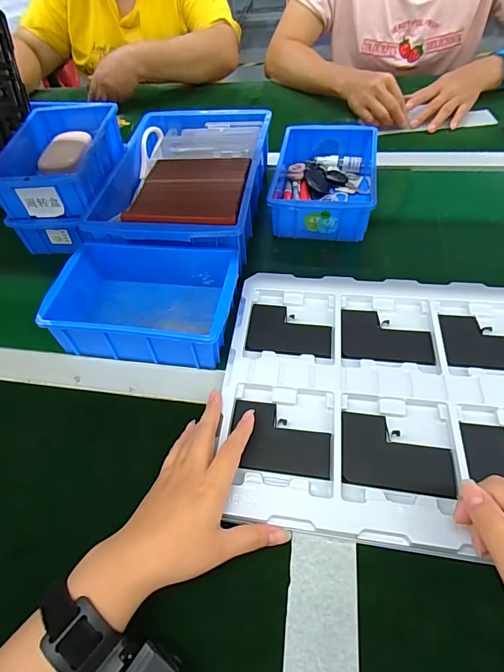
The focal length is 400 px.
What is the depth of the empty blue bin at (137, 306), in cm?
47.0
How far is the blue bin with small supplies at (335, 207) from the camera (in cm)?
58.0
